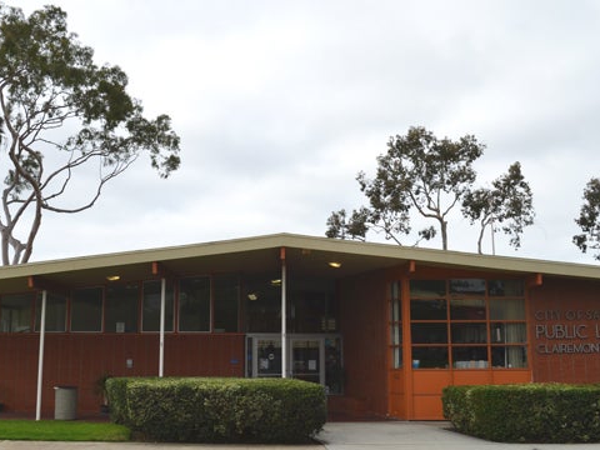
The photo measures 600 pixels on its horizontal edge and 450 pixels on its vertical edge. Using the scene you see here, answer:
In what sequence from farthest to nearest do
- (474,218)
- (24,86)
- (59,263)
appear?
(474,218) > (24,86) > (59,263)

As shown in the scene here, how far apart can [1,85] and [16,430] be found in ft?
55.2

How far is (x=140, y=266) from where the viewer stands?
1558cm

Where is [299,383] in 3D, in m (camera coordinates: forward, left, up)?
(12.49, 0.01, -2.65)

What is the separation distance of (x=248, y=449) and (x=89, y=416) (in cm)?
674

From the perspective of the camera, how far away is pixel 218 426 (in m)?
11.8

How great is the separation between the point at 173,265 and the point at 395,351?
5.14m

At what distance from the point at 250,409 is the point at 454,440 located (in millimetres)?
3494

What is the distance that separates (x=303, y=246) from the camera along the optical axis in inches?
561

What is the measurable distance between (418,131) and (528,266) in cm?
1940

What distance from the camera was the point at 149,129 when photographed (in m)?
29.7

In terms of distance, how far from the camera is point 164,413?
1193 centimetres

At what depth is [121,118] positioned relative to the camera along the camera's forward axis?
28.5 metres

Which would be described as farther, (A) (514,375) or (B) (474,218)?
(B) (474,218)

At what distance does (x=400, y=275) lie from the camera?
52.1 feet

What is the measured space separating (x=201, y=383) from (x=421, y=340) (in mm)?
5416

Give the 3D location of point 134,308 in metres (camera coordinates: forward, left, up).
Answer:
(18.03, 4.02, -2.02)

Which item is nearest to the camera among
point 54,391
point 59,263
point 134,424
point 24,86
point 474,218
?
point 134,424

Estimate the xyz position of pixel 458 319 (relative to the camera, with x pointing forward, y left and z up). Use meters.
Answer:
(15.84, -3.35, -2.00)

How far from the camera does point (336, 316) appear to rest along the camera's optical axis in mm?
19257

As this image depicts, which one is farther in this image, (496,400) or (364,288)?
(364,288)

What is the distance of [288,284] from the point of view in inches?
741

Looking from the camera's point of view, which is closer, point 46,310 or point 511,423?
point 511,423
